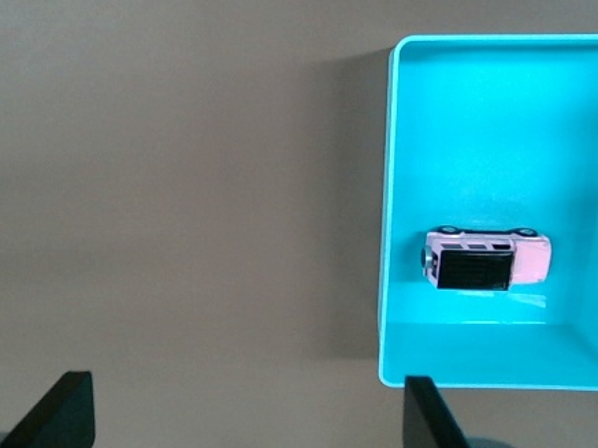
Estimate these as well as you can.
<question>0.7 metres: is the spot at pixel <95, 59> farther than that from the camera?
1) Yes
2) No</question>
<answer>2</answer>
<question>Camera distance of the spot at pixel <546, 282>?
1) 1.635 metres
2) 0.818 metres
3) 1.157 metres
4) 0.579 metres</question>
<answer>4</answer>
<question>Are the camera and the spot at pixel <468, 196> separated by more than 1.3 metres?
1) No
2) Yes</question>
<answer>1</answer>
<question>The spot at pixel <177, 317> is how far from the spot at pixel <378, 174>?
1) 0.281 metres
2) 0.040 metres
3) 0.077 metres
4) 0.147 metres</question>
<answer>1</answer>
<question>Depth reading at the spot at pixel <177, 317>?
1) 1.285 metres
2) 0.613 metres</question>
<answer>2</answer>
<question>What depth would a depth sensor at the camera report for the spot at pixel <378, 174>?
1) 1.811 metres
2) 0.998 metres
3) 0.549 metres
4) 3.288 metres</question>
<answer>3</answer>
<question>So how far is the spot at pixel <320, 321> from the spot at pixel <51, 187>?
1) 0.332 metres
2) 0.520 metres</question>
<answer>1</answer>
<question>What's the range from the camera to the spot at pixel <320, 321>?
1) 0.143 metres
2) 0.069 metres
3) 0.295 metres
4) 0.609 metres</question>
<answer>4</answer>
